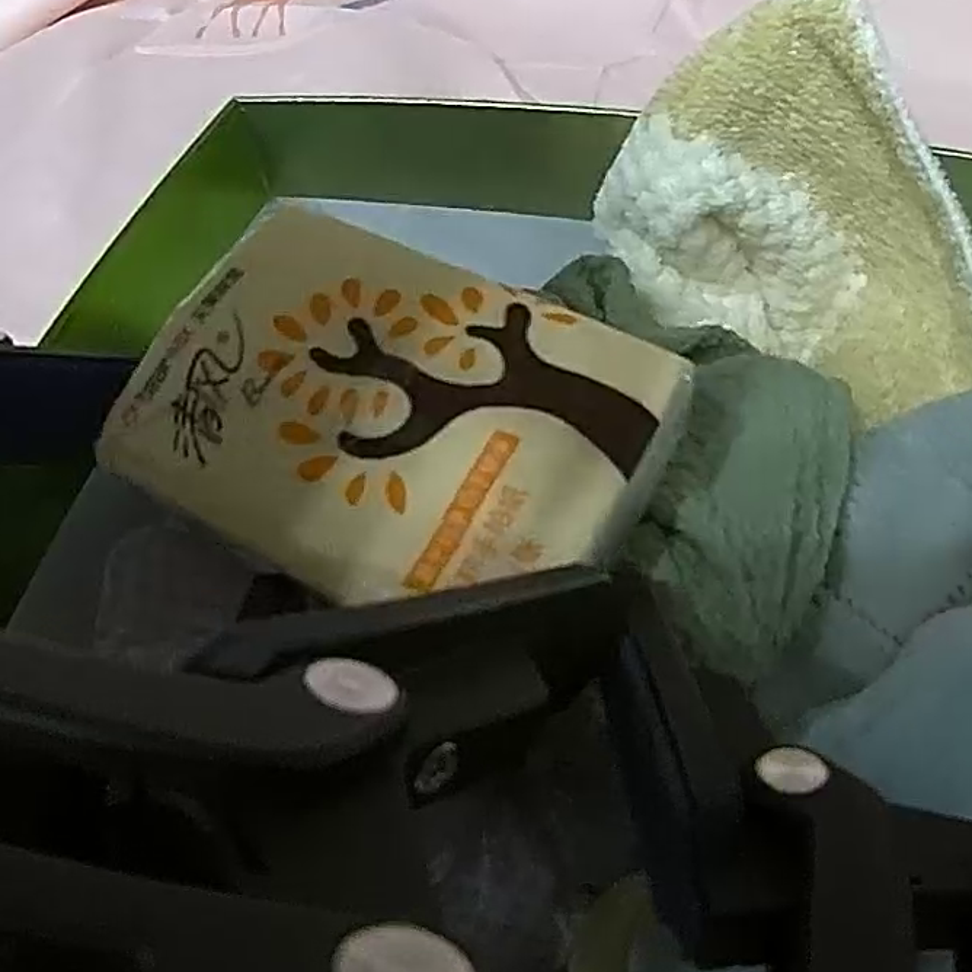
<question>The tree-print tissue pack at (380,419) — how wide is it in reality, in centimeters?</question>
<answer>5.0 centimeters</answer>
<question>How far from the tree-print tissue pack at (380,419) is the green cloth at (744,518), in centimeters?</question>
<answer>5.2 centimeters</answer>
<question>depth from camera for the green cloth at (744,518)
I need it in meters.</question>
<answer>0.119 meters</answer>
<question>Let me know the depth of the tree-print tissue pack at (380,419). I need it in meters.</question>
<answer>0.120 meters</answer>
